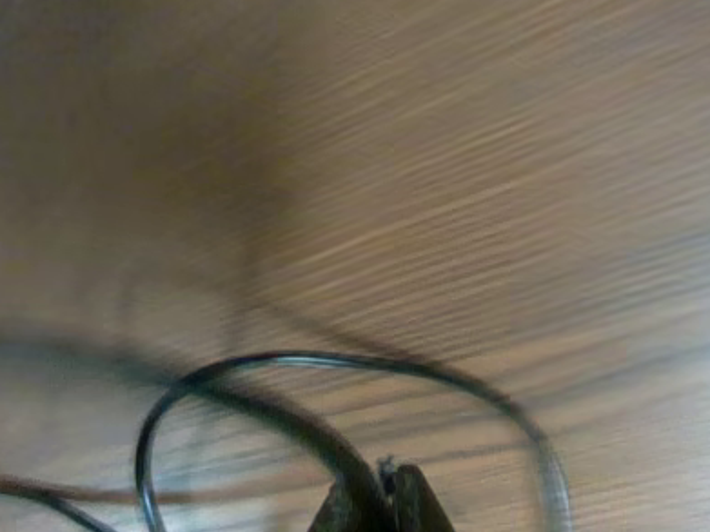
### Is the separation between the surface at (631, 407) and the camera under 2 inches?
no

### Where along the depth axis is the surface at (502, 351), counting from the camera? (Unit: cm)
15.7

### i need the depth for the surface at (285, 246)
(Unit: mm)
169

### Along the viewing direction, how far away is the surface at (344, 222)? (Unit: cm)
16.3

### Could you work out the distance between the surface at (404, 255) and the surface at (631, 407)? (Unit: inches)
2.8

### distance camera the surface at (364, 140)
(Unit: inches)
6.2

